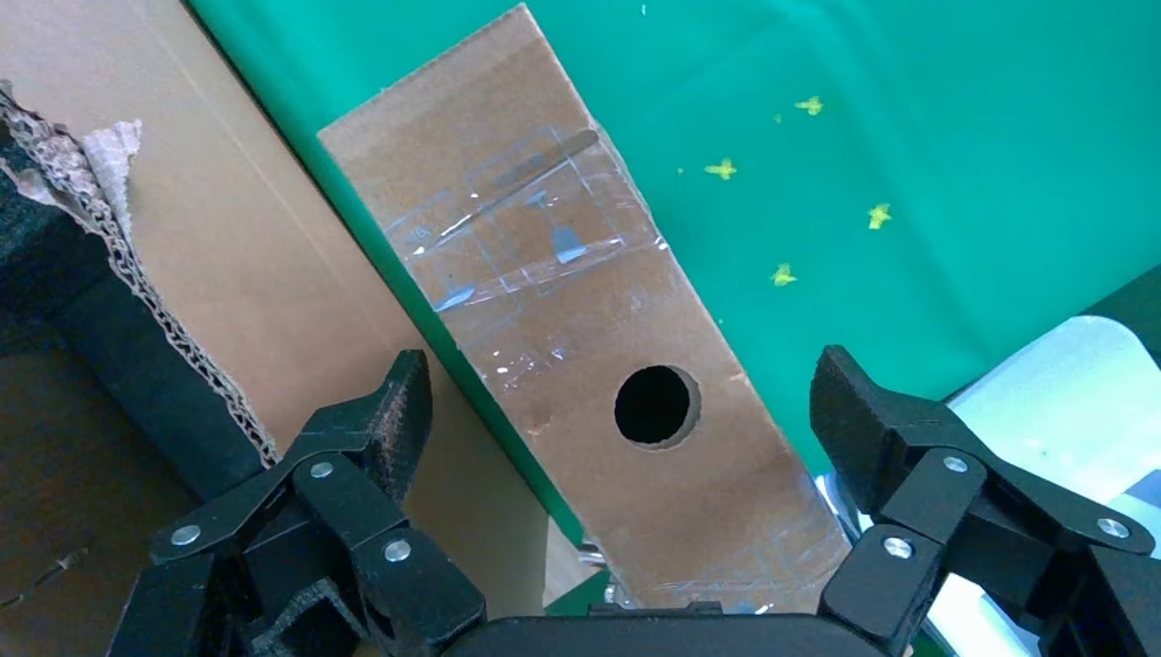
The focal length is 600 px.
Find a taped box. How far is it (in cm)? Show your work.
Position in the image: (473, 153)
Opposite edges: (504, 411), (693, 290)
Apparent span = √((693 − 504)² + (411 − 290)²) = 224 px
Real span ≈ 5.2 cm
Distance = focal length × real span ÷ apparent span = 600 × 5.2 ÷ 224 = 13.9 cm
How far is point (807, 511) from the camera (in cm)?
14.3
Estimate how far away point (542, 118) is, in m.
0.130
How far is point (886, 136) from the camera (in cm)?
36.7
